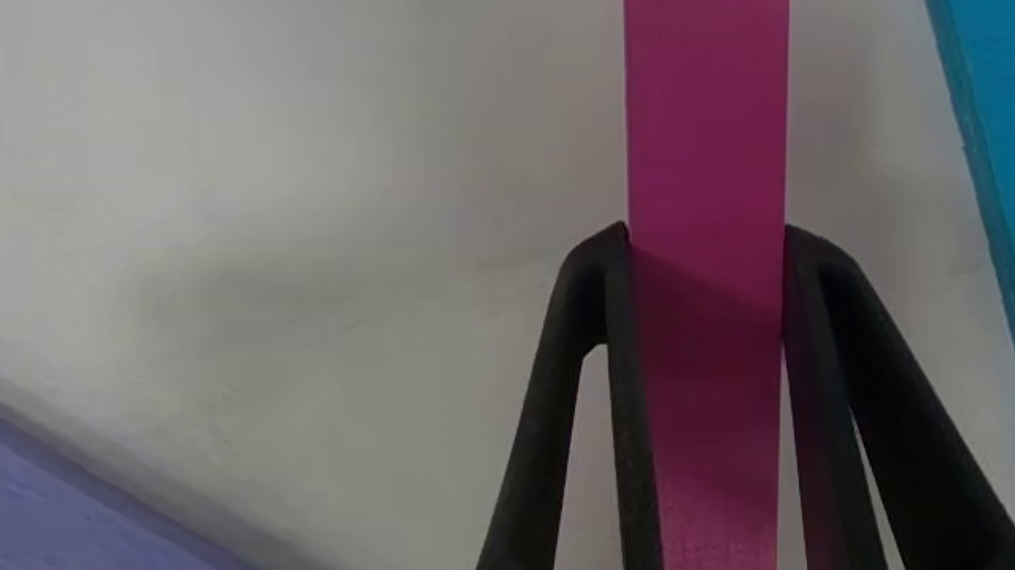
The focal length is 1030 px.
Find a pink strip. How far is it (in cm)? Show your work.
Pixel: (707, 57)
Opposite edges: (632, 262), (782, 262)
Span in the image = 782 - 632 = 150 px
Real span: about 1.7 cm
Distance = focal length * real span / span in the image = 1030 * 1.7 / 150 = 11.7 cm
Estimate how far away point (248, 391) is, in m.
0.136
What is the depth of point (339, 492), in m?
0.138
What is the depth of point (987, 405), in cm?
15.8
